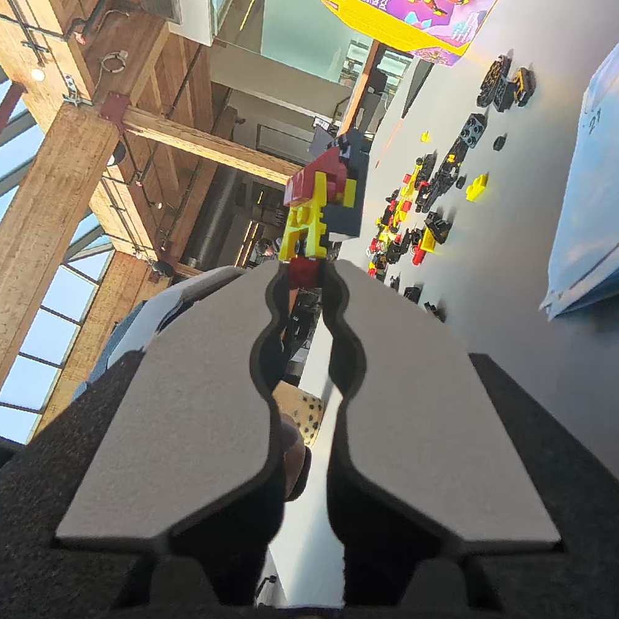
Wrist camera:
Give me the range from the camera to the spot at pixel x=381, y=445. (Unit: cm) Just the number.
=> 7.6
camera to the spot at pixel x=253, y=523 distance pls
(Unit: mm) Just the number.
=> 70
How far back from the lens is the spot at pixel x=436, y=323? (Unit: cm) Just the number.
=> 10.3
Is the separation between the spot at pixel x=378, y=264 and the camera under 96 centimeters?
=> yes
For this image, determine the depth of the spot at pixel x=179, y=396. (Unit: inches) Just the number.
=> 3.3
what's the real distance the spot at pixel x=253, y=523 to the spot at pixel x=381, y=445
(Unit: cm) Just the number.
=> 2.2
